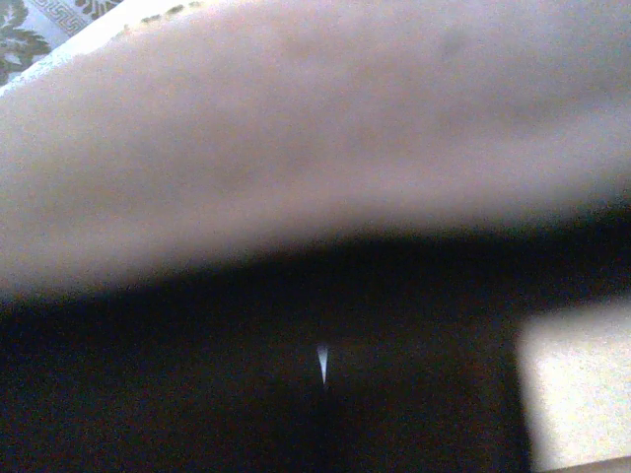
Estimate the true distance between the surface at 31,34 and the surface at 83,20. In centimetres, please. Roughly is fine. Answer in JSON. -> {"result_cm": 3}
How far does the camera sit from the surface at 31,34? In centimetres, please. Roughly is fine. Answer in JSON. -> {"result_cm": 24}
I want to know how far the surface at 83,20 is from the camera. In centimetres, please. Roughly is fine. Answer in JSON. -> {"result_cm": 24}
